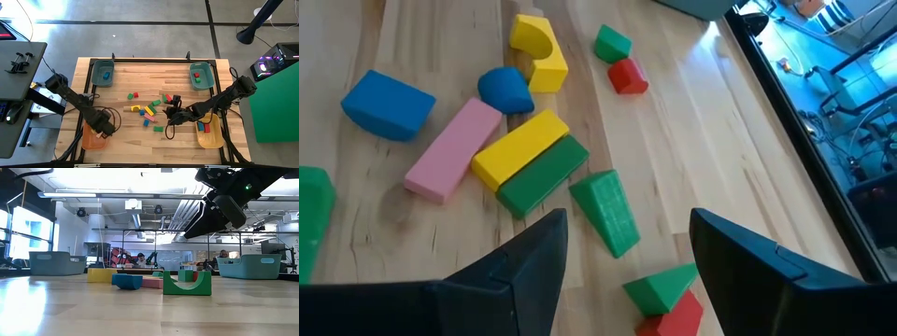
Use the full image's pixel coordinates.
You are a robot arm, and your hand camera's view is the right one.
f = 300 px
Determine the length of the pink bar near x=452, y=150. (Unit: cm) Answer in a sentence. Measured end to end, the pink bar near x=452, y=150 is approximately 7.6 cm.
5 cm: is the pink bar near x=452, y=150 wider than that? no
Determine the distance from the pink bar near x=452, y=150 to the table near x=626, y=270. (Unit: cm) Answer in a sentence. The actual distance between the pink bar near x=452, y=150 and the table near x=626, y=270 is close to 14.4 cm.
